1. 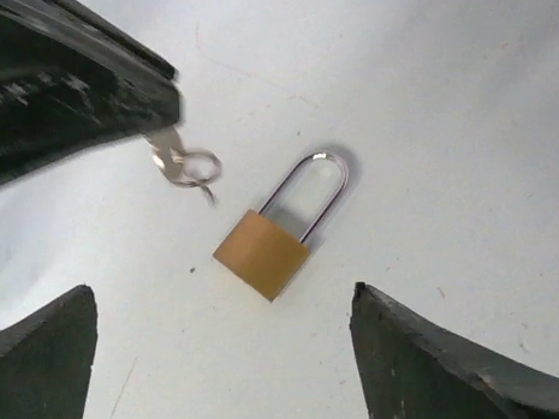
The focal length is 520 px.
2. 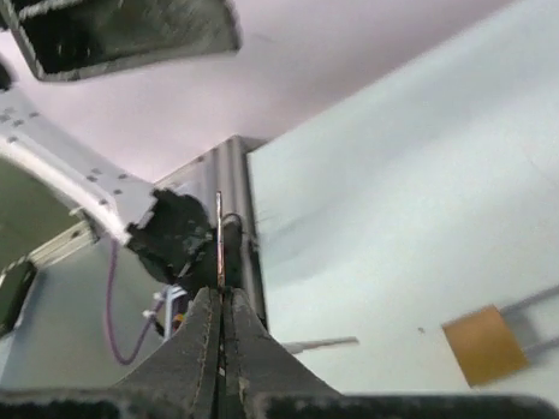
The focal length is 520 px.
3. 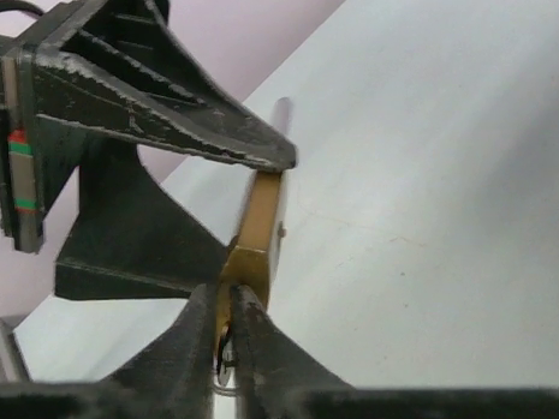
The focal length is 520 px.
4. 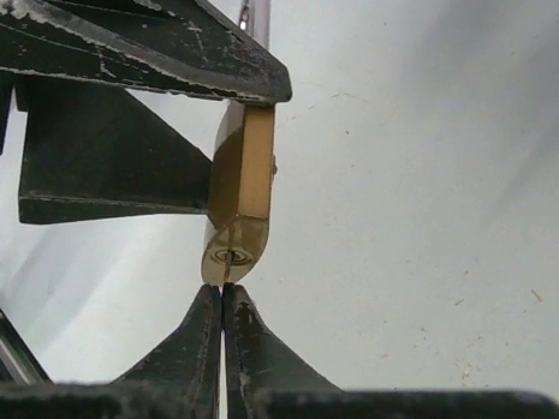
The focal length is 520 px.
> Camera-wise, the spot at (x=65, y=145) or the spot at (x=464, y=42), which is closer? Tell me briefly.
Looks like the spot at (x=65, y=145).
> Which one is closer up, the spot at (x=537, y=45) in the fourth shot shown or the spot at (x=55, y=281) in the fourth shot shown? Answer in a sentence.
That's the spot at (x=537, y=45) in the fourth shot shown.
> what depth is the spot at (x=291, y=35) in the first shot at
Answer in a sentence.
It's roughly 454 millimetres from the lens.
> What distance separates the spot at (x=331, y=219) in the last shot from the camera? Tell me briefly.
About 348 millimetres.
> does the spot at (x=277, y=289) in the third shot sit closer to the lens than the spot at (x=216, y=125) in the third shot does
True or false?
False
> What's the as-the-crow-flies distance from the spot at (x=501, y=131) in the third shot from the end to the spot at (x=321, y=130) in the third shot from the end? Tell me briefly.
Estimated: 249 millimetres.
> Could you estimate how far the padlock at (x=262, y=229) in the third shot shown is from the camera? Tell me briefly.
Around 148 millimetres.
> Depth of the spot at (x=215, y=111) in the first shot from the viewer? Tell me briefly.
About 444 millimetres.
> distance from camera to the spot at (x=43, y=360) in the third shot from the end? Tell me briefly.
Depth: 737 millimetres.
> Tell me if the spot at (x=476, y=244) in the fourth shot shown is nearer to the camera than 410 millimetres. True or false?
True
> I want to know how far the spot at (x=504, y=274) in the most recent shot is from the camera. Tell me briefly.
292 millimetres, roughly.
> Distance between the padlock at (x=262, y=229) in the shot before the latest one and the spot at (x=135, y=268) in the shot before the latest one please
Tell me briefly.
Estimated: 66 millimetres.
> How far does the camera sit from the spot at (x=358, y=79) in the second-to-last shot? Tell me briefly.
Depth: 597 millimetres.
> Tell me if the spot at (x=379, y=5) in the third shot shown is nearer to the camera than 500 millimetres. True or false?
False
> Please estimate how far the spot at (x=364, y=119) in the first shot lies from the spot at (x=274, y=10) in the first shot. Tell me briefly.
148 millimetres
